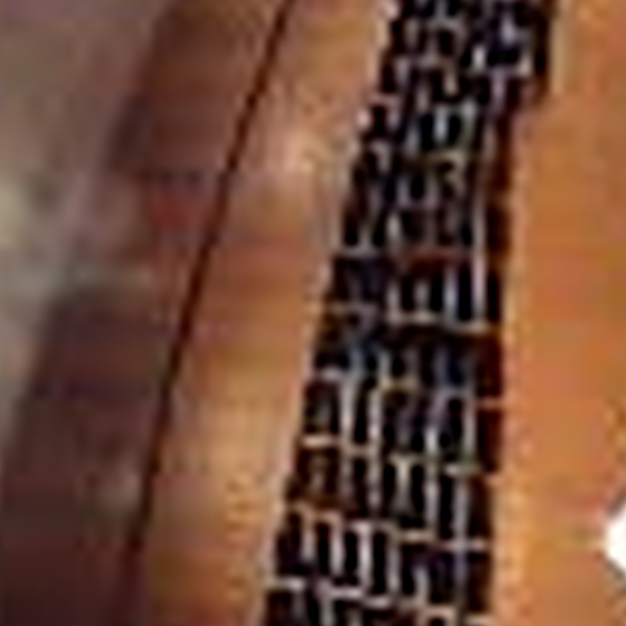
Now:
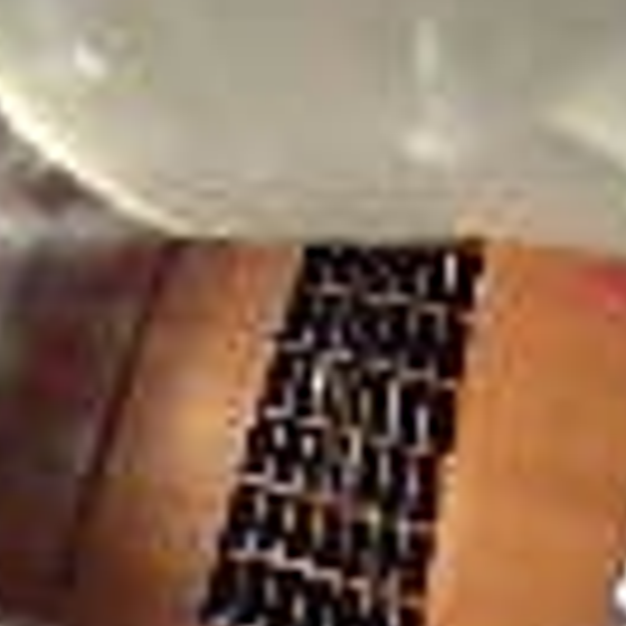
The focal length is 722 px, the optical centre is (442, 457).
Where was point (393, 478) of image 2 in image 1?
[441, 499]
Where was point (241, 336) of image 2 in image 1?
[278, 367]
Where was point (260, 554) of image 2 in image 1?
[313, 582]
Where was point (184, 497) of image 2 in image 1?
[231, 533]
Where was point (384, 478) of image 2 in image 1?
[432, 499]
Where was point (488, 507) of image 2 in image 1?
[538, 519]
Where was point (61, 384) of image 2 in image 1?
[100, 428]
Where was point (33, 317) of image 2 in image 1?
[64, 363]
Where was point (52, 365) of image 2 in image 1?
[88, 410]
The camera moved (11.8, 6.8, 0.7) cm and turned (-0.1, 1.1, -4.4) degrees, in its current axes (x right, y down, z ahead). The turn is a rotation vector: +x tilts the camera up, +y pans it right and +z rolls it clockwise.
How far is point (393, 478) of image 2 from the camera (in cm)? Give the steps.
In image 1: (441, 499)
Lens distortion: small
Corrected for the turn = (441, 499) rotated by (0.1, -1.1, 4.4) degrees = (424, 497)
Parallax in x = 424 - 393 = 31 px
Pixels from centre = 424 - 442 = -18 px
Depth = (focal length * move right - pixels from centre * move ahead) / parallax = (722 * 11.8 - (-18) * 0.7) / 31 = (8519.6 - (-12.6)) / 31 = 8532.2 / 31 = 275.2 cm
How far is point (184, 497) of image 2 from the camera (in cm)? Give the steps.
In image 1: (231, 533)
Lens distortion: too large to triangulate
Depth by eye ≈ 265.4 cm
